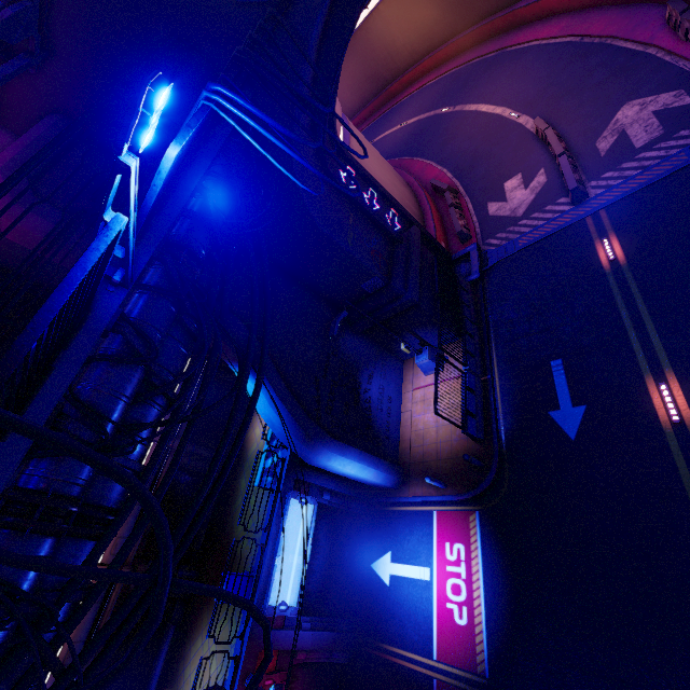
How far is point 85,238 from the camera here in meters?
9.52

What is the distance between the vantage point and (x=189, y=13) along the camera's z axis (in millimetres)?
7879

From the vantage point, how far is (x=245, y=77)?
802 cm

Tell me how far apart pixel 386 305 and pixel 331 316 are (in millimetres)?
2603

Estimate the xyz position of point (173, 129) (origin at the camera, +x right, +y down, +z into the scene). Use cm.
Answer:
(-507, -634, 1016)

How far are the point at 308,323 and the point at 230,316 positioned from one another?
3.68 meters

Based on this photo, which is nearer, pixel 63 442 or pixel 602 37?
pixel 63 442

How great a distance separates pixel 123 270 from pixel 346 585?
1504 cm

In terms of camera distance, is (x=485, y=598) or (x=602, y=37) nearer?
(x=485, y=598)

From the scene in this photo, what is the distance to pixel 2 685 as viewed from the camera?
4594 mm

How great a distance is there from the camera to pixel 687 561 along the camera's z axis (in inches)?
316

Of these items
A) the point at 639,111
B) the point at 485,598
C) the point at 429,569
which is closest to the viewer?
the point at 485,598

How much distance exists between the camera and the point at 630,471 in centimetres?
952

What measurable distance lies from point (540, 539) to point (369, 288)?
10.5 meters

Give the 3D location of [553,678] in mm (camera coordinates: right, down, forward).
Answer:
(5305, 8486, 8773)

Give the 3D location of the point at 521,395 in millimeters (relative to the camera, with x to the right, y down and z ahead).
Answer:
(6558, 1865, 12836)

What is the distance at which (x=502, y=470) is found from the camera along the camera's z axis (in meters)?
12.1

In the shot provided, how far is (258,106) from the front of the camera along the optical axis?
9.30 meters

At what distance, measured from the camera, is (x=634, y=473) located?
9.42 m

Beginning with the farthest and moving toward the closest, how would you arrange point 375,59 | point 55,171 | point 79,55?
point 375,59, point 55,171, point 79,55

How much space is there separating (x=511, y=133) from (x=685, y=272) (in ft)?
47.8

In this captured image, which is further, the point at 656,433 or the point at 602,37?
the point at 602,37

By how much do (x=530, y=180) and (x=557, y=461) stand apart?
558 inches
